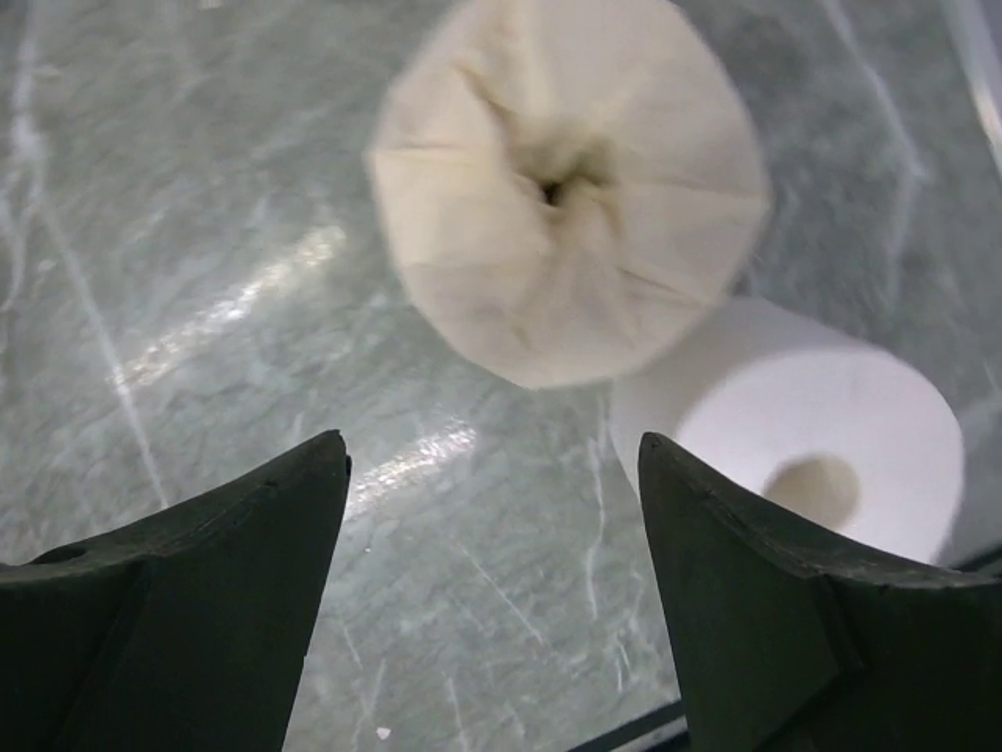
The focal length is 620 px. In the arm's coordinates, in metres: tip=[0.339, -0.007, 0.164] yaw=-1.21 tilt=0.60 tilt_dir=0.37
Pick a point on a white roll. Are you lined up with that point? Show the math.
White roll: at (805, 414)
Spot straight below the gripper: (507, 323)
Gap right in the picture ≈ 0.102 m
Gap up in the picture ≈ -0.011 m
Picture right, in the arm's axes = (cos(yaw), sin(yaw)) = (cos(-1.21), sin(-1.21)) = (0.353, -0.936)
Picture up, in the arm's axes = (-sin(yaw), cos(yaw)) = (0.936, 0.353)
Move = gap right × picture right + gap up × picture up = 0.102 × (0.353, -0.936) + (-0.011) × (0.936, 0.353) = (0.026, -0.099) m
Goal = tip + move = (0.339, -0.007) + (0.026, -0.099) = (0.365, -0.106) m
Distance to move = √(0.026² + (-0.099)²) = 0.102 m
Lined up (within 0.02 m)? 0.102 ≥ 0.02, so no
